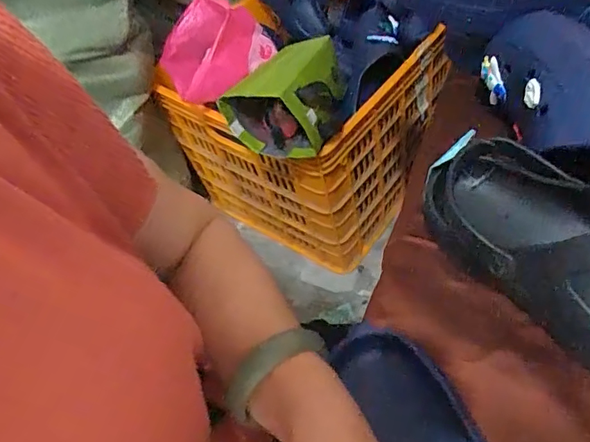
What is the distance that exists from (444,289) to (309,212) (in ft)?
1.986

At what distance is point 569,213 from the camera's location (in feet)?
1.139

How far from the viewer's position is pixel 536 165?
0.362 metres

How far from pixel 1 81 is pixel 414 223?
1.026 feet

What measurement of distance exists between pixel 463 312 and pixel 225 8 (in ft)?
2.294

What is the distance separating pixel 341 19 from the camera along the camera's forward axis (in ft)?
3.608

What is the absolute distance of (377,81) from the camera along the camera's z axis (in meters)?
0.994

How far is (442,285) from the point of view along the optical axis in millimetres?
386

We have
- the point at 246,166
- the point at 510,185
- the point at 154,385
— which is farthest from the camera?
the point at 246,166

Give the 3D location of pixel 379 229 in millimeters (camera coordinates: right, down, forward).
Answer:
(206, 21, 1148)

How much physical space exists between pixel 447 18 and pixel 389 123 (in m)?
0.231

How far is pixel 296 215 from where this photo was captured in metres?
1.031

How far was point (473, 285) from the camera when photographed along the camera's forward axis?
0.380 m

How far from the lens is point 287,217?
3.509 feet

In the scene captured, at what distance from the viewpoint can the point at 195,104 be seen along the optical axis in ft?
2.990

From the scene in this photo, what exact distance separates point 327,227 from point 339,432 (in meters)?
0.757

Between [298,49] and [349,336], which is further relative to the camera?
[298,49]

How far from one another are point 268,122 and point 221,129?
15.9cm

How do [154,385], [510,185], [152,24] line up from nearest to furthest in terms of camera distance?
[154,385], [510,185], [152,24]

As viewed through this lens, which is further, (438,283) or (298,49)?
(298,49)

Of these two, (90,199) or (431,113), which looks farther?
(431,113)

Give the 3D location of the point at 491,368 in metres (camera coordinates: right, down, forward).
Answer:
(0.145, 0.109, 0.338)

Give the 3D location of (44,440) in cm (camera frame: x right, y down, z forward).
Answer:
(-8.9, 7.9, 18.9)
